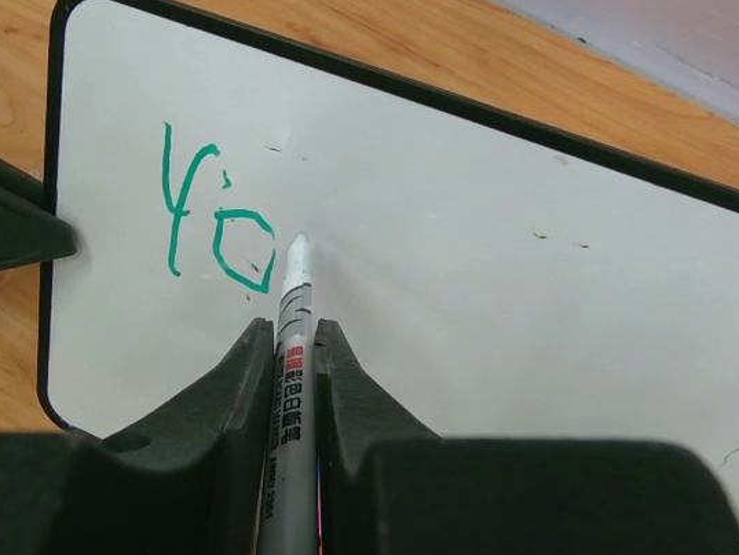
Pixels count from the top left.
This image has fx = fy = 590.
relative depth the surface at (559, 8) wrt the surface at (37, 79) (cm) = 10.7
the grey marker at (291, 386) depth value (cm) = 11.6
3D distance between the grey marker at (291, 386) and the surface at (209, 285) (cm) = 12.3
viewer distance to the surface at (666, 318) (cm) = 19.9
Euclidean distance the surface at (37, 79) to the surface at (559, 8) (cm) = 41.7
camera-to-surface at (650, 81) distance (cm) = 48.2
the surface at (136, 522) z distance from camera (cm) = 4.7
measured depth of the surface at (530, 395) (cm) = 22.2
